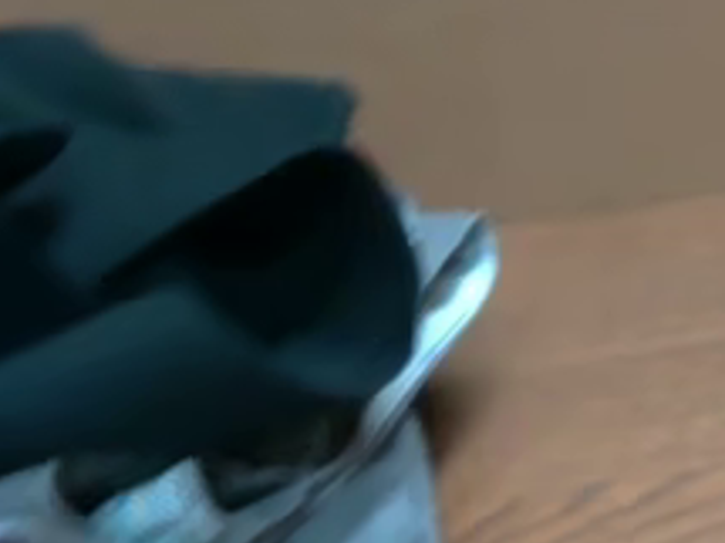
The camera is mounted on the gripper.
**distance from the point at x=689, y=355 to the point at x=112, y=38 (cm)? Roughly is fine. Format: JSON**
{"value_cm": 33}

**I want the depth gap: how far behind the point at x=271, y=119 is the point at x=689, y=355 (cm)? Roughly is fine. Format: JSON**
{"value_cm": 7}

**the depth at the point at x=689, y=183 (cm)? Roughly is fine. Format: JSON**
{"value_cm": 61}

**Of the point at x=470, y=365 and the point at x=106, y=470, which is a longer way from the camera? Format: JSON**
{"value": "point at x=470, y=365"}

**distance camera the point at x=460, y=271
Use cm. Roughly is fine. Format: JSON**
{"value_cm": 42}

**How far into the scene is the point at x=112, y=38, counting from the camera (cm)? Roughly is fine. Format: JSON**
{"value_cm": 60}

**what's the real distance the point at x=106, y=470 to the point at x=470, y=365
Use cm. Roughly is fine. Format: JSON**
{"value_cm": 22}

